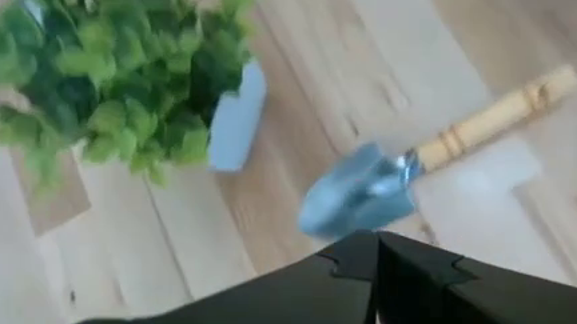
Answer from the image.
Does the plant at column 108, row 67 sit beyond the 4 inches mark from the camera?
Answer: yep
The spot at column 18, row 123 nearer to the lens than the spot at column 362, row 79?
Answer: yep
What depth does the camera see the spot at column 534, row 183 at in inches? Round it.
Answer: 9 inches
What's the camera's distance to the spot at column 426, row 220 in inches? Round it.
Answer: 10 inches
22 inches: is the spot at column 454, row 232 farther than that from the camera?
Answer: nope
How far is the spot at column 28, row 299 from where the picture was taken in inches? Round it.
Answer: 12 inches
10 inches — is the spot at column 12, row 122 closer than that to the camera?
Answer: yep
What's the distance between the spot at column 534, row 183 and the spot at column 18, row 123 in inches? Round it.
Answer: 10 inches
